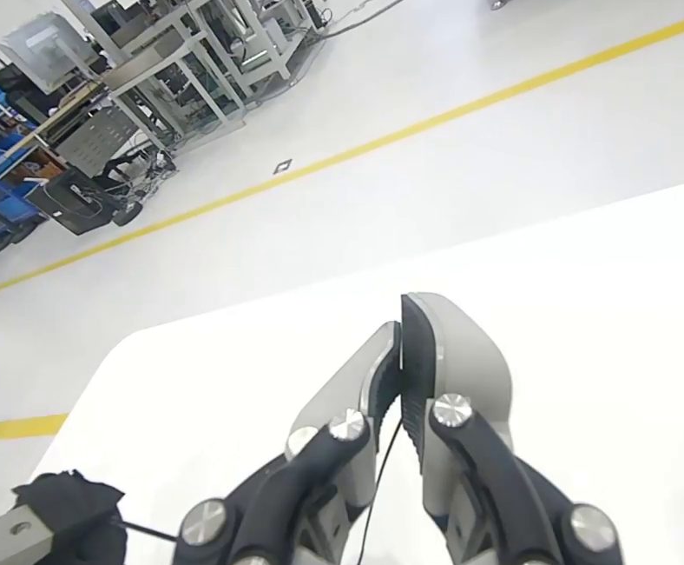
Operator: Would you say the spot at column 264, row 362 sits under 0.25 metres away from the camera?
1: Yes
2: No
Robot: 2: No
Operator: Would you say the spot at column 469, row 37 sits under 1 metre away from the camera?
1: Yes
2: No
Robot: 2: No
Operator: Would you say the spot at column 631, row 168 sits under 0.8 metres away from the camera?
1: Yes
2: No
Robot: 2: No
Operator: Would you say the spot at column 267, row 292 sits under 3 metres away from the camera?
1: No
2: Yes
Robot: 2: Yes
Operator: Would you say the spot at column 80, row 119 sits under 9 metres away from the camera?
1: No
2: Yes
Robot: 2: Yes
